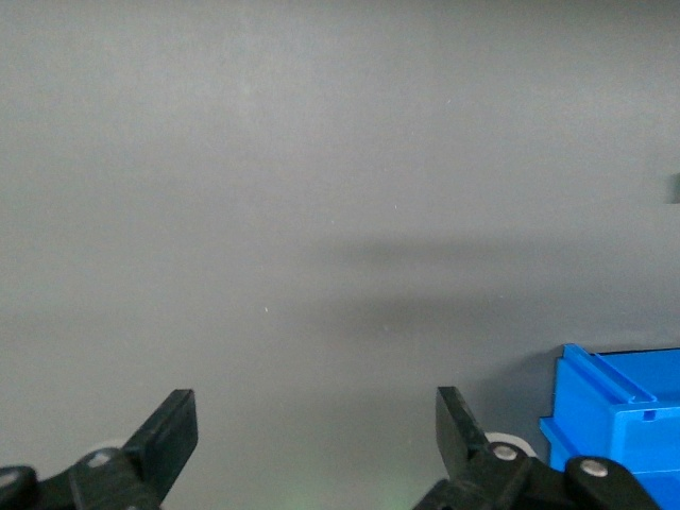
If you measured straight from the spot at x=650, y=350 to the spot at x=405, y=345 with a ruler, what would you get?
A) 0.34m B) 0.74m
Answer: A)
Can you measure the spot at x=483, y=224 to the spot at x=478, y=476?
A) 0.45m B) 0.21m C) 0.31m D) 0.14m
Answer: A)
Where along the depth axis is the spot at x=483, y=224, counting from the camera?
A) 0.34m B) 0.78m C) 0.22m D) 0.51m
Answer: D)
